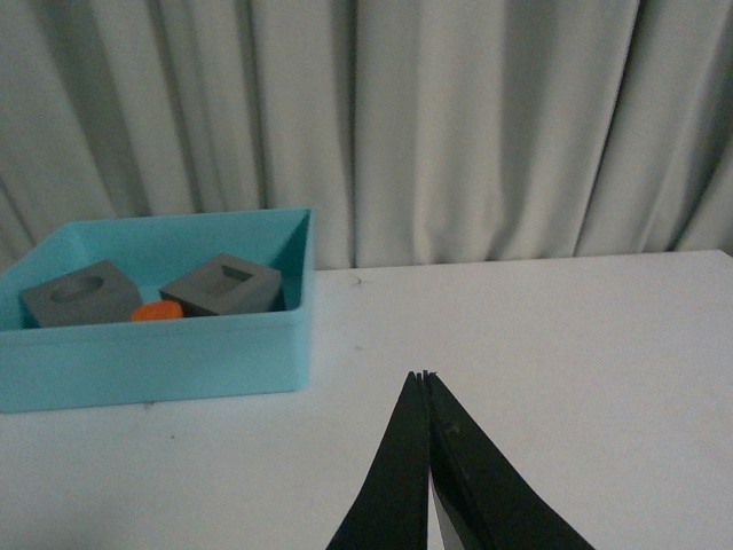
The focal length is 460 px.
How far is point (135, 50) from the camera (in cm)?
47.5
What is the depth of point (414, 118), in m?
0.523
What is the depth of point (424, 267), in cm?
64.8
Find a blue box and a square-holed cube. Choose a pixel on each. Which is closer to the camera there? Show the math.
Blue box: at (112, 363), depth: about 40.6 cm
Square-holed cube: at (230, 285), depth: about 48.5 cm
Compare the depths: 40.6 < 48.5
Closer: blue box
